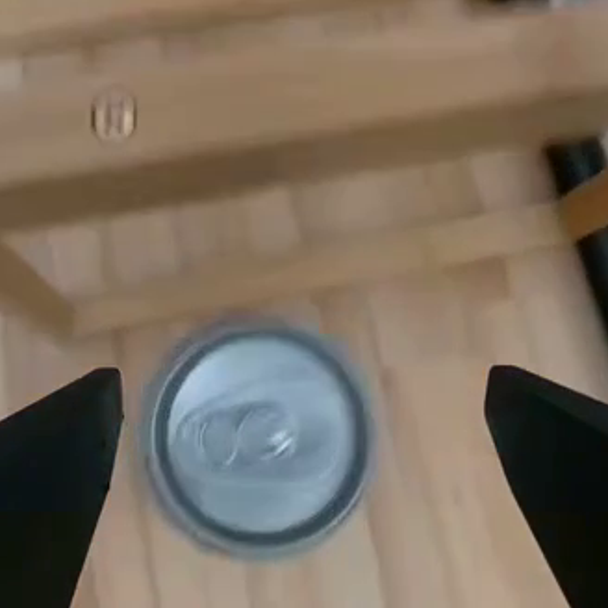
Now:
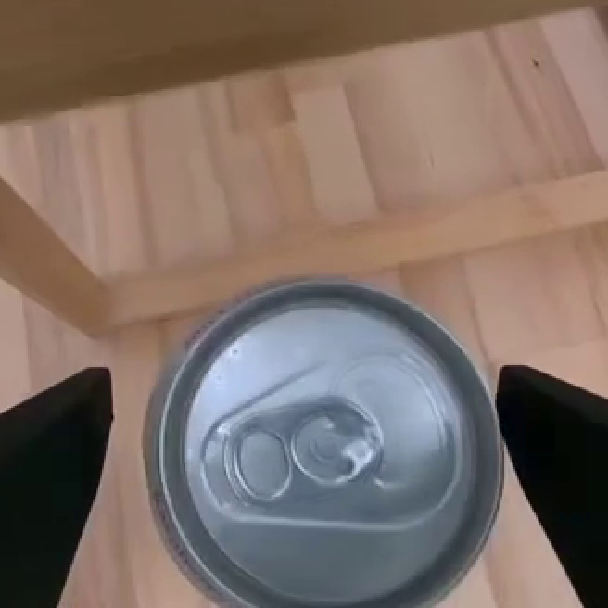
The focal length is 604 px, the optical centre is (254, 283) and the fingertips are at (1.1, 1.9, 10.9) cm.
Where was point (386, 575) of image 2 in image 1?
[297, 514]
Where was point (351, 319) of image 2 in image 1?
[280, 349]
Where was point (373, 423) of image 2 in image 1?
[291, 419]
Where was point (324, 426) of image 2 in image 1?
[259, 420]
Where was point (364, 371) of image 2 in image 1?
[287, 384]
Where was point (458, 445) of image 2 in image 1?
[345, 433]
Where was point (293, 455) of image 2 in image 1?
[238, 438]
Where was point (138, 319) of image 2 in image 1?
[98, 331]
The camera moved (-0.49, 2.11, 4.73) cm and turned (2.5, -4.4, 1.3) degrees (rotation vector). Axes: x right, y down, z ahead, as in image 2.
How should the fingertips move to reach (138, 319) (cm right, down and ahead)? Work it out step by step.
Match in image 1: (98, 331)
Lens distortion: small
With the camera's turn undone = (98, 331) rotated by (-2.5, 4.4, -1.3) degrees = (147, 360)
Disparity in y = 360 - 319 = 41 px
Pixels from centre = 360 - 283 = 77 px
Depth = (focal length · move down - pixels from centre · move ahead) / disparity = (604 · 2.11 - 77 · 4.73) / 41 = (1274.44 - 364.21) / 41 = 910.23 / 41 = 22.2 cm
Right of the camera = (x - centre x) · depth / focal length = (138 - 254) · 22.2 / 604 = -4.3 cm
Down from the camera = (y - centre y) · depth / focal length = (319 - 283) · 22.2 / 604 = 1.3 cm
Offset = (right, down, depth) - fingertips = (-4.3, 1.3, 22.2) - (1.1, 1.9, 10.9) = (-5.4, -0.6, 11.3) cm
Would closing now pinch that exact spot? no
